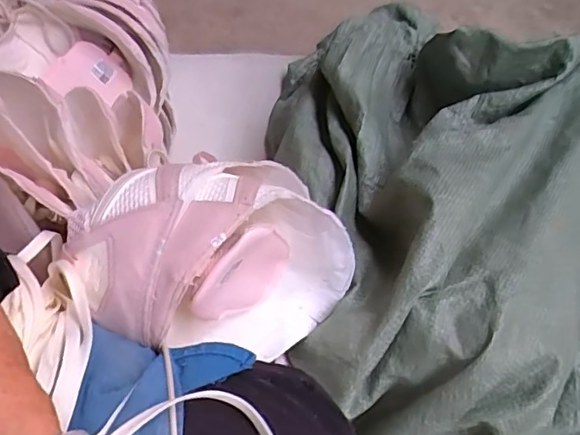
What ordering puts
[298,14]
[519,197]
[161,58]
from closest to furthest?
[519,197] < [161,58] < [298,14]

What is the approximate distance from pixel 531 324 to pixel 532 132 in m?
0.27

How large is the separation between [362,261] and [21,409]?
390mm

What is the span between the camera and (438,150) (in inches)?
23.40

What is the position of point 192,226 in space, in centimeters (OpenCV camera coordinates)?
(-6.0, 0.6, 33.8)

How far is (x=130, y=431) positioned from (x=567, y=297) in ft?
1.31

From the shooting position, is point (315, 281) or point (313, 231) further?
point (315, 281)

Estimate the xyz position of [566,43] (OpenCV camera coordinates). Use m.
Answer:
(0.325, -0.204, 0.656)

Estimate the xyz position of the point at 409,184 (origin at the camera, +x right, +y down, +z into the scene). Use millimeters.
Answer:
(121, -34, 562)

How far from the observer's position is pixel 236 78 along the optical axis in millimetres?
1018

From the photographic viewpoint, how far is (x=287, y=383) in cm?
36.1

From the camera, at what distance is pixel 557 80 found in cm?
67.6

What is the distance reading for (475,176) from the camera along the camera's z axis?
55.6 centimetres

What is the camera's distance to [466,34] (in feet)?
2.15

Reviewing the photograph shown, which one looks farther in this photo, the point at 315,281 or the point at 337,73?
the point at 337,73

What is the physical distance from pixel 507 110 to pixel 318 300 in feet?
1.11

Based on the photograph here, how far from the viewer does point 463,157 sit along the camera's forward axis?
22.87 inches

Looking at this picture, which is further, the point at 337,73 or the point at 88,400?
the point at 337,73

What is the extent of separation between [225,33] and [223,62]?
187 millimetres

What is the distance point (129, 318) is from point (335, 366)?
0.22m

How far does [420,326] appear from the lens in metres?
0.48

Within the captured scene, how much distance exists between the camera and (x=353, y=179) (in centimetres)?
65.1

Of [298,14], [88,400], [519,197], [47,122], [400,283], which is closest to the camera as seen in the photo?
[88,400]
